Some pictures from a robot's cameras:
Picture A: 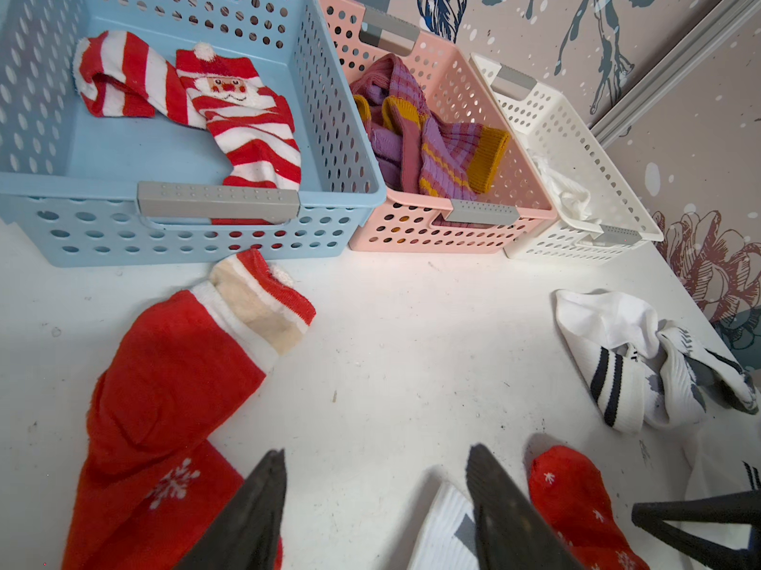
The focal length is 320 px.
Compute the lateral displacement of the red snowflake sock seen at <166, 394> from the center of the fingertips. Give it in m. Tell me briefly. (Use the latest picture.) It's 0.115 m to the left.
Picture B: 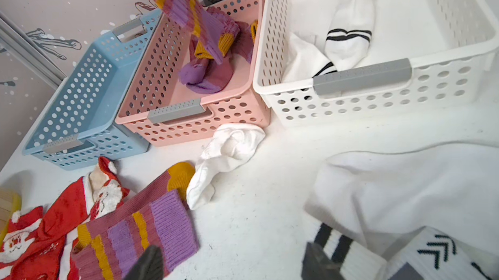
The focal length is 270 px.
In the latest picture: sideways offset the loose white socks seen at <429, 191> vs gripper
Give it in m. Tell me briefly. For the loose white socks seen at <429, 191>: 0.166 m to the right.
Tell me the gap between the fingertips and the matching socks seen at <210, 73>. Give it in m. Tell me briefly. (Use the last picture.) I estimate 0.374 m.
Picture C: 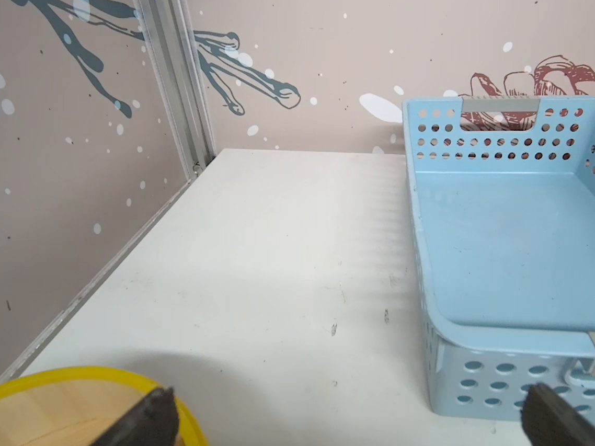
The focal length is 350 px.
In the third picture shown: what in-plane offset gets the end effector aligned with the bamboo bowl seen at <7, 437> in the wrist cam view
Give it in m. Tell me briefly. Roughly 0.153 m to the left and 0.074 m down.
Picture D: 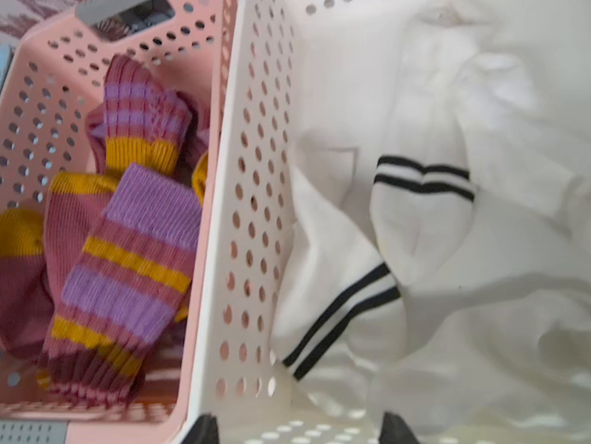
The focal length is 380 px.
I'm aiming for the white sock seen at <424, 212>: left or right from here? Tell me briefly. Right, I think.
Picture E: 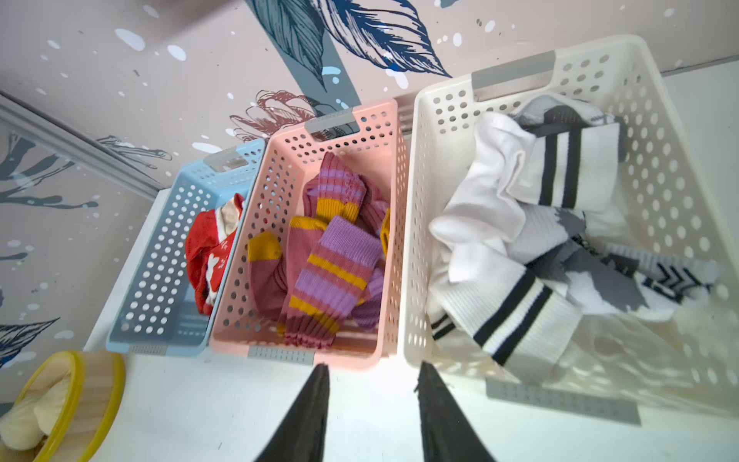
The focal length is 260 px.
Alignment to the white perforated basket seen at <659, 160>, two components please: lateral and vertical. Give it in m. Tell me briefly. That's 0.224 m to the right and 0.042 m up.
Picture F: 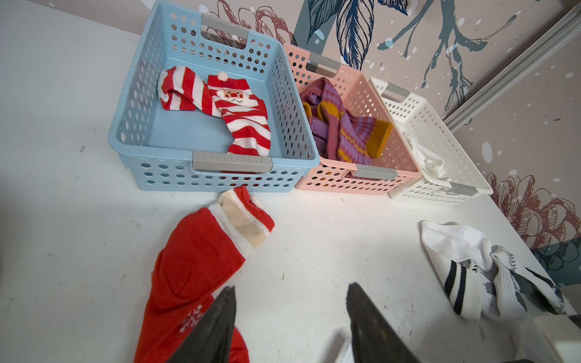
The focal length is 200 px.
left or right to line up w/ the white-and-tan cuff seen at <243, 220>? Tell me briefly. That's left.
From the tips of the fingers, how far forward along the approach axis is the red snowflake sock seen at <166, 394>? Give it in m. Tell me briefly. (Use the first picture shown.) 0.070 m along the approach axis.
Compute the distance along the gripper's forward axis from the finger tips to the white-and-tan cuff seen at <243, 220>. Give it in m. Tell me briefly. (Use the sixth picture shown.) It's 0.146 m.
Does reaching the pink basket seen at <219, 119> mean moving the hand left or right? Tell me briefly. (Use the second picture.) Left, judging by the image.
